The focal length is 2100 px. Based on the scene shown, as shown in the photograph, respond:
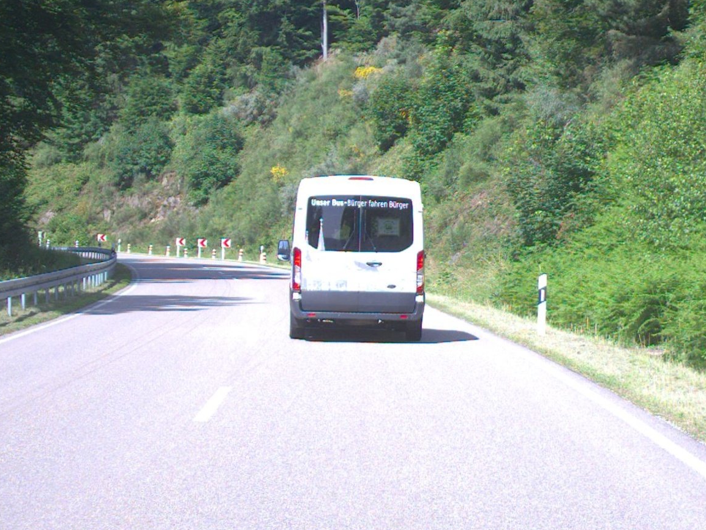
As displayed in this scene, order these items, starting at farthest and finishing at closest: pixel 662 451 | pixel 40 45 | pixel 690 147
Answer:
pixel 40 45, pixel 690 147, pixel 662 451

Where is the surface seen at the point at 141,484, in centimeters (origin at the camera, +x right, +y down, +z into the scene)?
(-133, 137, 1324)

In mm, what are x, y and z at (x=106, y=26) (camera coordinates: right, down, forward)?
(-8846, -8518, 76007)

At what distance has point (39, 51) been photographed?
73.2m

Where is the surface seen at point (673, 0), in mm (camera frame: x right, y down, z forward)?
(11343, -9297, 73953)

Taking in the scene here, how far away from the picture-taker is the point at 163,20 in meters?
76.2

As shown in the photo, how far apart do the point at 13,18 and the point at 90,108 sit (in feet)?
15.2

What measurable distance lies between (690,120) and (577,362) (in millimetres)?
15331

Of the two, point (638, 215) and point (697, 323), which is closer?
point (697, 323)

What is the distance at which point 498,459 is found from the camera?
1476cm

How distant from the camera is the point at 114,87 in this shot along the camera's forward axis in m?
76.7

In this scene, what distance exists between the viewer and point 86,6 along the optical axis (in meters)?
71.5

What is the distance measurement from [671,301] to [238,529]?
23264 millimetres

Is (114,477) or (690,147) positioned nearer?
(114,477)

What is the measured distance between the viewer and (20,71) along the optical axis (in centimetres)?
7208

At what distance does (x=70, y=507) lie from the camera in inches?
479

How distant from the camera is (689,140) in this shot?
40333 millimetres

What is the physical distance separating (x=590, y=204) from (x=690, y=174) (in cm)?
1362

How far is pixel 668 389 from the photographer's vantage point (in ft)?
69.6

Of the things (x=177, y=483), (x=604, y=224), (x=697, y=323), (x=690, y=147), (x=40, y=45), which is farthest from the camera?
(x=40, y=45)

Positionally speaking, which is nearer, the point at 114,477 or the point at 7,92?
the point at 114,477

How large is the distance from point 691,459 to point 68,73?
62200mm

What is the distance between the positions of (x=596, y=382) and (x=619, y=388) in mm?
636
